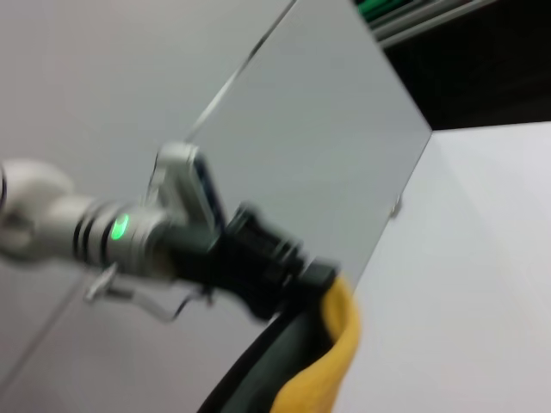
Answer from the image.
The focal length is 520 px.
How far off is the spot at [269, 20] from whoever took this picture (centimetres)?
Looks like 77.3 cm.
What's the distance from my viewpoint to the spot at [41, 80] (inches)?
I'd estimate 22.3 in.
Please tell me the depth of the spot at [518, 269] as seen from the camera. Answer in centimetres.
Depth: 70.0 cm.
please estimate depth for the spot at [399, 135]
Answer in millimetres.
I'd estimate 966 mm.
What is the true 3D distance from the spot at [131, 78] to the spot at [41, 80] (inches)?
Around 4.0 in.
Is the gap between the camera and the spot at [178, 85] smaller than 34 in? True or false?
true
